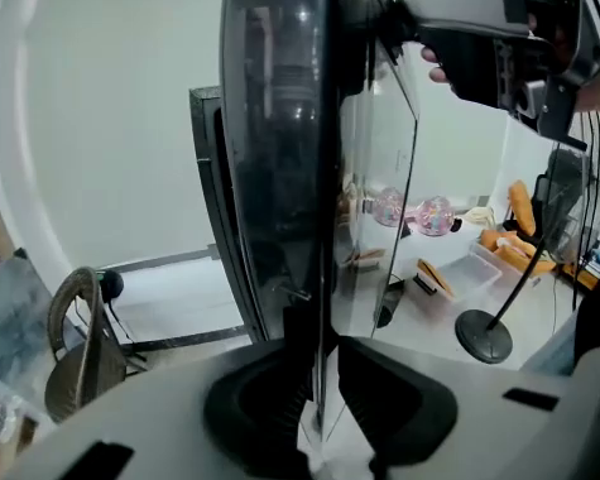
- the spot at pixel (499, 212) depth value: 129.7cm
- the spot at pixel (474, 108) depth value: 88.6cm
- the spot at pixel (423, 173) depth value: 104.8cm
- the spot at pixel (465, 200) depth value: 129.4cm
